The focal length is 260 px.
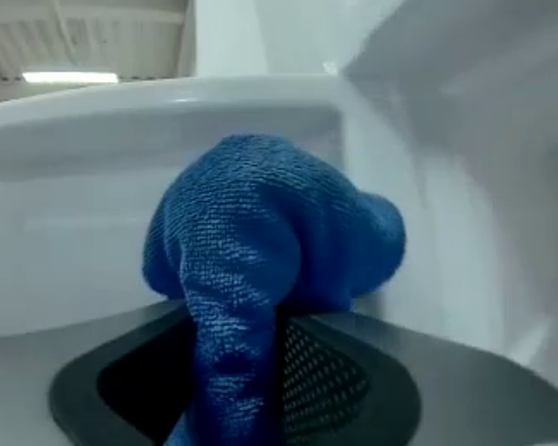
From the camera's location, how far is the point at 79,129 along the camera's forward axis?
4.40 inches

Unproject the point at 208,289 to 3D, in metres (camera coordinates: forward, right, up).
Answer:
(0.089, -0.024, -0.024)

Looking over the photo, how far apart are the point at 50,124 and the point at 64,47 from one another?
12.599 ft

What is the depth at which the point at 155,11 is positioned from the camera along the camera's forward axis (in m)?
2.00

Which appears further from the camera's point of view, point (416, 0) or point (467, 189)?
point (467, 189)

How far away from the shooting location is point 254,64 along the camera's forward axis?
13.58 inches

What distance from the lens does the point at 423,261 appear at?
123 mm

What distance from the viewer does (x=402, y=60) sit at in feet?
0.36

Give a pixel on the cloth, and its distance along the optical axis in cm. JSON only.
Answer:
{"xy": [263, 259], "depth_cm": 9.1}

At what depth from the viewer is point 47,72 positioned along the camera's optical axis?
81.54 inches

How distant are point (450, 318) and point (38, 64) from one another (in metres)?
4.45

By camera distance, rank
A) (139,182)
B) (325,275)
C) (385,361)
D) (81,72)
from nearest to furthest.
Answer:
1. (385,361)
2. (325,275)
3. (139,182)
4. (81,72)

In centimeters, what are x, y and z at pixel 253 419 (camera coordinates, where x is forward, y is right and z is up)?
(9.1, -0.8, -7.6)

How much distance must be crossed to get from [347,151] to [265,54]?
0.27 m

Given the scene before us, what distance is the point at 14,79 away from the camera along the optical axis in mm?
2283

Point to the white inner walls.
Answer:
(503, 139)

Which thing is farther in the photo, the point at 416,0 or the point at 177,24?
the point at 177,24

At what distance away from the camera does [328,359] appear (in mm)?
79

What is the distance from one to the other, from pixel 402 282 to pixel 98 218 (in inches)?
6.73
